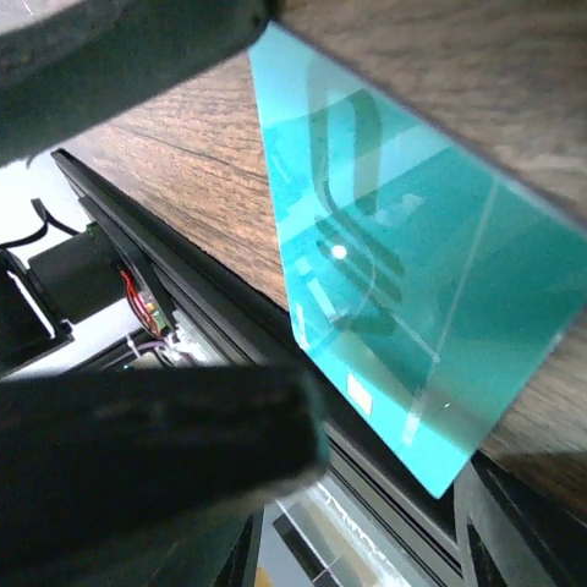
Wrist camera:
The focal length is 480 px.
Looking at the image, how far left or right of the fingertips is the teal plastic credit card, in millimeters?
9 right
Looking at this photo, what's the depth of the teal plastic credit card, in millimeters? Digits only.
60
